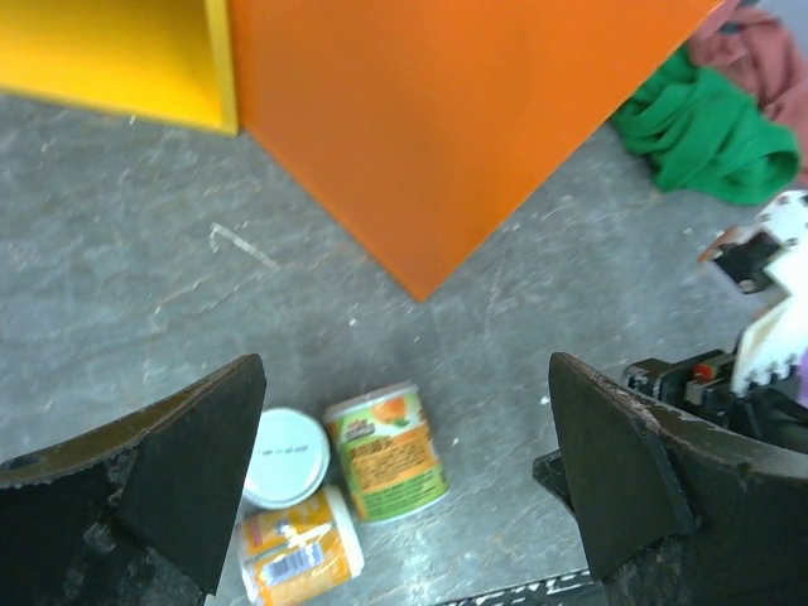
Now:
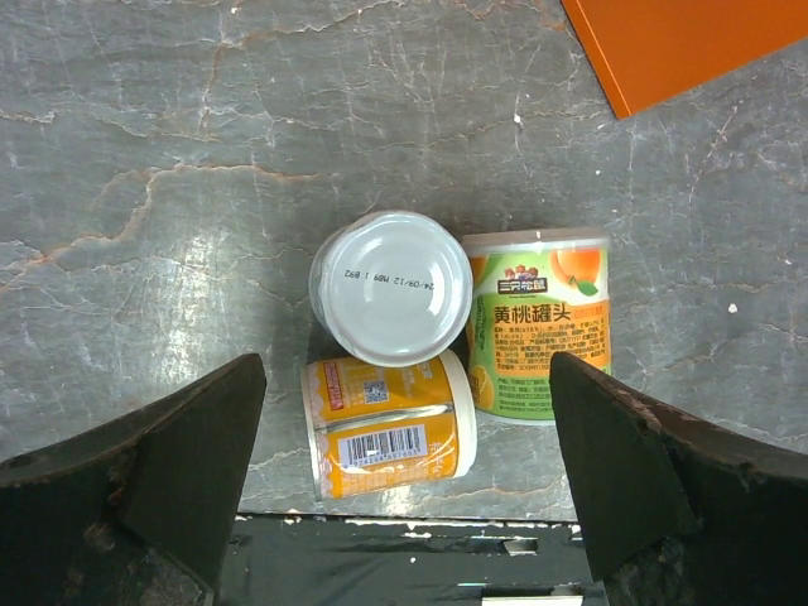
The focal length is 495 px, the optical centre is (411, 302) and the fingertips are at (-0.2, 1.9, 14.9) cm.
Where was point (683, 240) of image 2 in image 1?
[491, 365]
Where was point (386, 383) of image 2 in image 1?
[290, 519]
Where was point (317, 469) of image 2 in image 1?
[252, 593]
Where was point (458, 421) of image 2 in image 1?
[340, 532]
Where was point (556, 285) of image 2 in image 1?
[379, 427]
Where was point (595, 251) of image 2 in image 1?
[400, 399]
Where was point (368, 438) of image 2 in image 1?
[282, 560]
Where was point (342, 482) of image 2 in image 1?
[272, 597]
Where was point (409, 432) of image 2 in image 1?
[309, 549]
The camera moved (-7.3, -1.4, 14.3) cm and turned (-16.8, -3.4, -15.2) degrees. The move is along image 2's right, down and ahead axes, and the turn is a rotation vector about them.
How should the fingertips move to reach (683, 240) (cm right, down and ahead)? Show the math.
Match in image 1: (491, 365)
Lens distortion: small
Corrected for the turn = (491, 365) rotated by (16.8, 3.4, 15.2) degrees = (521, 243)
Shift in x = 521 - 683 = -162 px
Pixels from centre = 521 - 411 = 110 px
Depth = (focal length * move right - pixels from centre * move ahead) / shift = (495 * (-7.3) - 110 * 14.3) / (-162) = (-3613.5 - 1573) / (-162) = -5186.5 / (-162) = 32.0 cm
Right of the camera ~ 17.8 cm
Down from the camera ~ -4.0 cm
From the fingertips = (right, down, depth) - fingertips = (17.8, -4.0, 32.0) - (-0.2, 1.9, 14.9) = (18.0, -5.9, 17.1) cm
Would the fingertips close on that exact spot? no
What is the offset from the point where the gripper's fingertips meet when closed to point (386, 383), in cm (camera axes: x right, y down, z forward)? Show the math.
Match in image 1: (290, 519)
Lens distortion: small
Corrected for the turn = (290, 519) rotated by (16.8, 3.4, 15.2) degrees = (298, 330)
Shift in x = 298 - 386 = -88 px
Pixels from centre = 298 - 411 = -113 px
Depth = (focal length * move right - pixels from centre * move ahead) / shift = (495 * (-7.3) - (-113) * 14.3) / (-88) = (-3613.5 - (-1615.9)) / (-88) = -1997.6 / (-88) = 22.7 cm
Right of the camera = (x - centre x) * depth / focal length = (386 - 411) * 22.7 / 495 = -1.1 cm
Down from the camera = (y - centre y) * depth / focal length = (383 - 302) * 22.7 / 495 = 3.7 cm
From the fingertips = (right, down, depth) - fingertips = (-1.1, 3.7, 22.7) - (-0.2, 1.9, 14.9) = (-0.9, 1.8, 7.8) cm
Would the fingertips close on that exact spot? no
